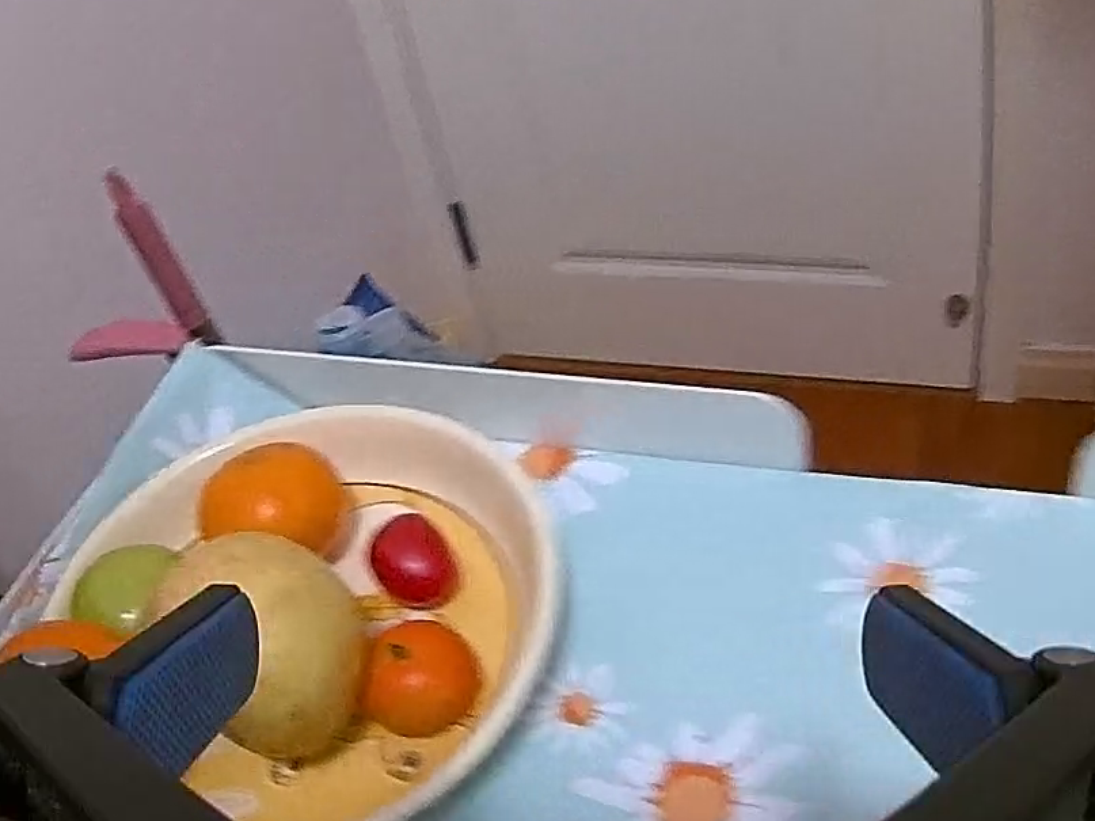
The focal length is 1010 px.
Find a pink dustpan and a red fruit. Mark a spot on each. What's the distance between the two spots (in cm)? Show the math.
Pink dustpan: at (132, 333), depth ≈ 63.3 cm
Red fruit: at (411, 561), depth ≈ 34.7 cm
Gap across the image ≈ 24.5 cm
Depth gap = 63.3 − 34.7 = 28.6 cm
Straight-line distance = √(gap across the image² + depth gap²) = √(24.5² + 28.6²) = 37.7 cm
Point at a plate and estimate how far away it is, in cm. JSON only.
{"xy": [533, 597], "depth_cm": 32.1}
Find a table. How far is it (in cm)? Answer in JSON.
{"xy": [744, 581], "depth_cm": 34.5}
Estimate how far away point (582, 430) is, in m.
0.401
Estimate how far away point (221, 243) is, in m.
1.130
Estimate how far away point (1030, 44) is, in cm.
104.3
